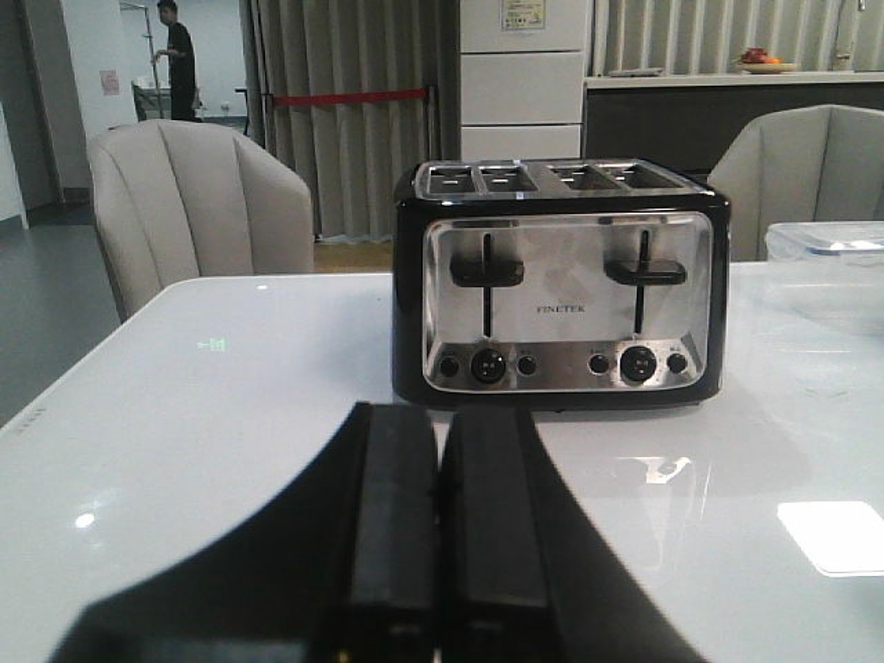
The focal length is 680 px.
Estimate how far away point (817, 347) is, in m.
0.665
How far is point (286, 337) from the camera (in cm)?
71.6
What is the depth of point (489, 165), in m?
0.674
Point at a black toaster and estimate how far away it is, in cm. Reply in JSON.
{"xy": [560, 283], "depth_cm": 50.7}
